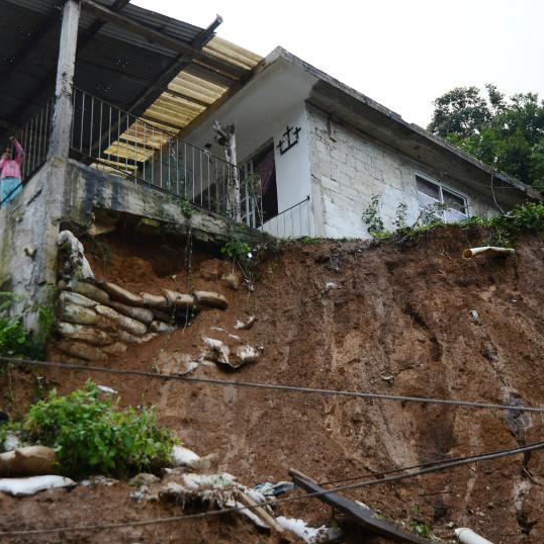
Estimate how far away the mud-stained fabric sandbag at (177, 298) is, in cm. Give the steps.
Opposite edges: (164, 296), (195, 303)
Physical span: about 37.9 cm
Apparent span = sqrt((195 - 164)^2 + (303 - 296)^2) = 32 px
Focal length: about 680 px
Depth = focal length * physical span / apparent span = 680 * 37.9 / 32 = 805.4 cm
